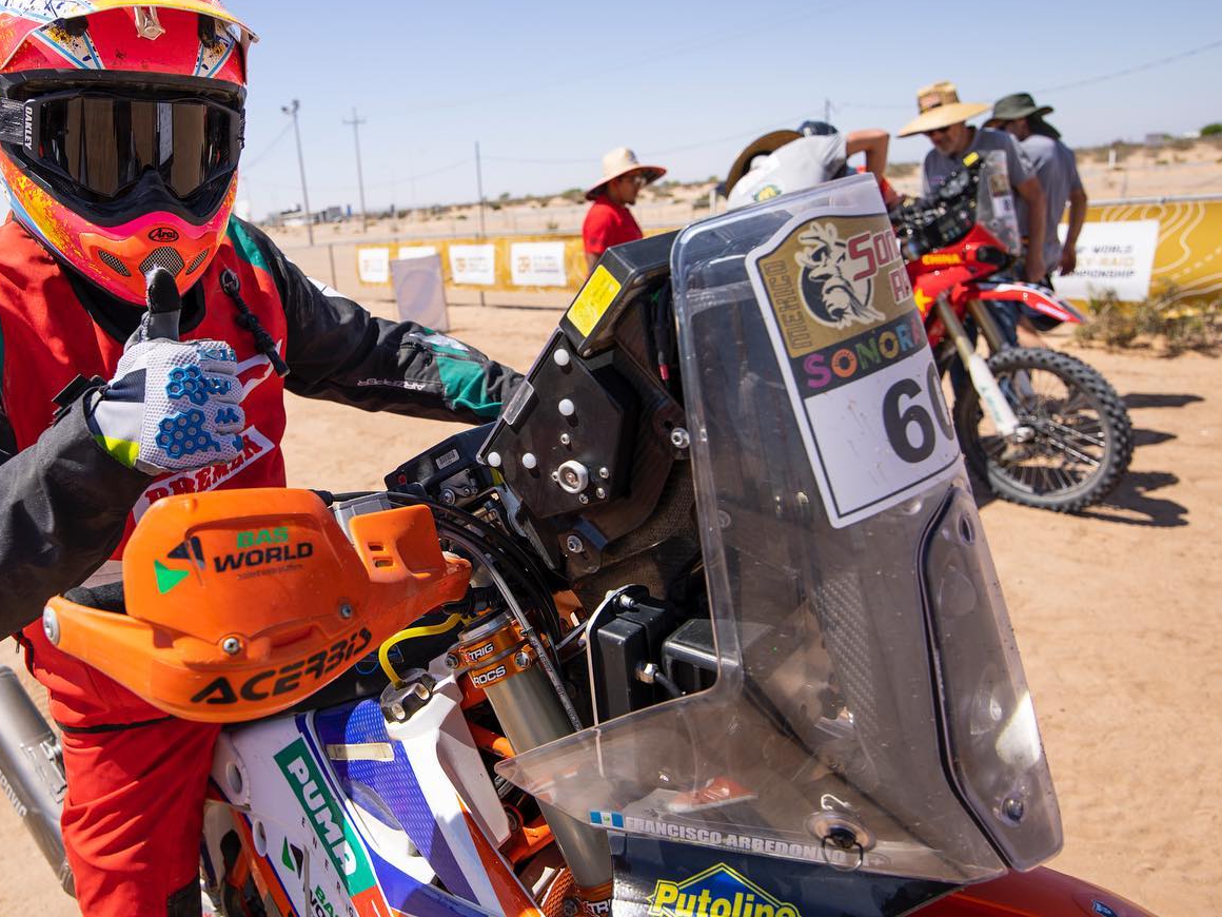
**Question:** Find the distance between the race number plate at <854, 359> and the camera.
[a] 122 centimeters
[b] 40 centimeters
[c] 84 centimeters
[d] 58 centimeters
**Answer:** c

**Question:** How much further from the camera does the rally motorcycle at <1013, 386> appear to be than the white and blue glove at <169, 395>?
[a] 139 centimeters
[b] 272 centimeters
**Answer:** b

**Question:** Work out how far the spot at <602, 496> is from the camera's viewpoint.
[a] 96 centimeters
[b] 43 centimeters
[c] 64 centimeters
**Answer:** a

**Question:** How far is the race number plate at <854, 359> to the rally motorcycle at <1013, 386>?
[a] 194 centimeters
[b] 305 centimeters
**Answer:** b

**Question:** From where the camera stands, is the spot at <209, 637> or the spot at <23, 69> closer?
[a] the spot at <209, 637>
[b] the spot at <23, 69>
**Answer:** a

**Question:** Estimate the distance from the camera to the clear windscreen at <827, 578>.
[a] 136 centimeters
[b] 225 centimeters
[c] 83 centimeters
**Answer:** c

